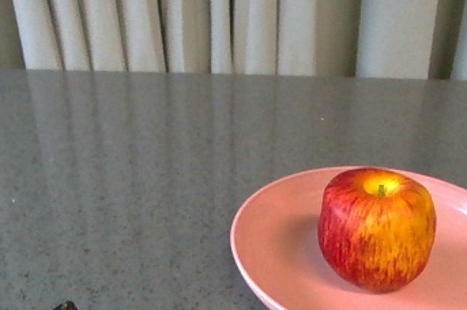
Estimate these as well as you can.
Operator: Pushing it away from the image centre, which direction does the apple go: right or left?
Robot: right
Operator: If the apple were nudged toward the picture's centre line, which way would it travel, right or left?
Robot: left
